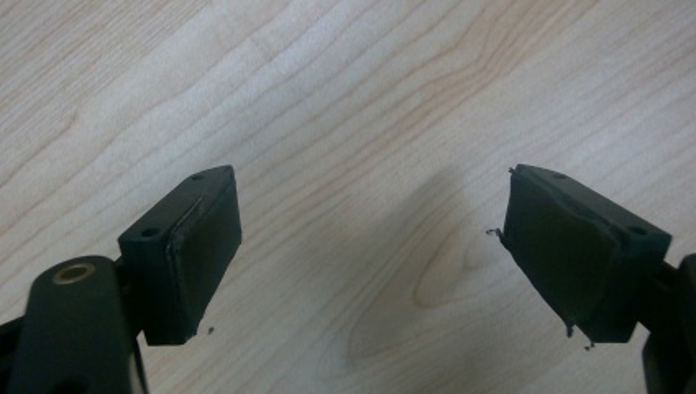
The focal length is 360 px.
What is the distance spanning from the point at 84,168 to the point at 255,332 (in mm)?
88

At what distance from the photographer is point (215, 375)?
0.13 metres

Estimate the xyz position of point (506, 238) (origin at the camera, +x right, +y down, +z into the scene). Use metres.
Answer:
(0.047, 0.012, 0.105)

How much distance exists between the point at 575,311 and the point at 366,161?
0.250 ft

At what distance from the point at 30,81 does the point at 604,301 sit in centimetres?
19.1

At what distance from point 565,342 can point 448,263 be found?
50 millimetres

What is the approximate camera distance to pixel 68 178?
5.18 inches

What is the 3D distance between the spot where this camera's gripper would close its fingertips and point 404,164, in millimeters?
26

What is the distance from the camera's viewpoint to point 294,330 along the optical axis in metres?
0.13

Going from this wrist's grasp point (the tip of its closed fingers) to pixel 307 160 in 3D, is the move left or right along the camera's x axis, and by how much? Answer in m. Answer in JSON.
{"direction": "left", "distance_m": 0.019}

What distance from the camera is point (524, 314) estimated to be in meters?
0.13

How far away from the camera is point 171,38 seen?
130mm

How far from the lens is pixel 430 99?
126 millimetres

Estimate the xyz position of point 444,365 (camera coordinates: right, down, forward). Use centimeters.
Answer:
(3.4, 6.0, 12.7)

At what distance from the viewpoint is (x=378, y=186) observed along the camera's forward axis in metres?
0.13

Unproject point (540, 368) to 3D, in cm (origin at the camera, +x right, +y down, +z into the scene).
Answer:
(6.9, 6.1, 12.6)

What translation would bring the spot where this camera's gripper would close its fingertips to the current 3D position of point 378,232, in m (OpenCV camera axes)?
(0.006, 0.017, 0.020)

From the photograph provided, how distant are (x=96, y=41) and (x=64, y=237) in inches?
2.89

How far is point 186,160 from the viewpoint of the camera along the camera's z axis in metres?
0.13

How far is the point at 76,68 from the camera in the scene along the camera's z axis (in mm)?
131

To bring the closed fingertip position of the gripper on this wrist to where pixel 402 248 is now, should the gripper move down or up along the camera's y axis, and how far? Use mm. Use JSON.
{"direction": "down", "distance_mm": 23}

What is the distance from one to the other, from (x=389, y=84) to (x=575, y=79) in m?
0.07
